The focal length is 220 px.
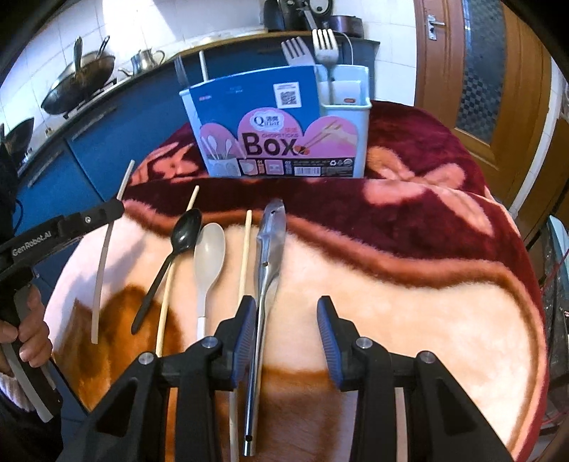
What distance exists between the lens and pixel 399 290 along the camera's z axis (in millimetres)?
129

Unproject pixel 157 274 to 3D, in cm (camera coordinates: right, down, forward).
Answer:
(-10.5, 2.3, 15.6)

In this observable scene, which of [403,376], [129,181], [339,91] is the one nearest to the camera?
[403,376]

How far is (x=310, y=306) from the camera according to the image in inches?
5.23

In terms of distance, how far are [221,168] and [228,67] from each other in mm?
585

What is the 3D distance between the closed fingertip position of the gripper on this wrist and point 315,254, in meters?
0.04

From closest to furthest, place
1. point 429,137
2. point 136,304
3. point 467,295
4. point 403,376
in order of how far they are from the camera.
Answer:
point 403,376, point 467,295, point 136,304, point 429,137

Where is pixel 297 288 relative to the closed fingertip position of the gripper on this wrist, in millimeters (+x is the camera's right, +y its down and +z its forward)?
(7, -9, 12)

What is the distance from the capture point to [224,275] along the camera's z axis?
0.508 feet

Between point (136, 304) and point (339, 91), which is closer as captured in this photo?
point (136, 304)

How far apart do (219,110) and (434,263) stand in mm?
226

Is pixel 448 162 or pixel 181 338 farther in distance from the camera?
pixel 448 162

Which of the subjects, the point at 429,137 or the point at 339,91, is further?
the point at 429,137

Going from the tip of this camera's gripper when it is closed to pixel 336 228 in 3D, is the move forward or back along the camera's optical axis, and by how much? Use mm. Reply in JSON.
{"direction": "forward", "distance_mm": 39}

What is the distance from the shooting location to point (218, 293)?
0.480ft

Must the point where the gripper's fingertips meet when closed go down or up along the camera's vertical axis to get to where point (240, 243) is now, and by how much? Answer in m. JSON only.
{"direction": "up", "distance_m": 0.039}

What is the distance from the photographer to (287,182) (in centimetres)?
21.4

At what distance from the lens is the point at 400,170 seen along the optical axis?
9.07 inches

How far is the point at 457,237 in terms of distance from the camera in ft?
0.47

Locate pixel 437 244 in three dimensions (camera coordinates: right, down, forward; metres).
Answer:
(0.121, -0.002, 0.143)

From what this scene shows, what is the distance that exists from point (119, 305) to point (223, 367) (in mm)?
153

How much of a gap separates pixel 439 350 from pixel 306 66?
21.9 cm

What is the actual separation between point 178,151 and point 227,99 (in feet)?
0.70

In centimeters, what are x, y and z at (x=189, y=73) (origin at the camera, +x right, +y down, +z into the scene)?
(-28.9, -52.0, 45.1)

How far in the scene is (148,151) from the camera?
1.695 ft

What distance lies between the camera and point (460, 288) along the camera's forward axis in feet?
0.39

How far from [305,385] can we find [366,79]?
0.843 feet
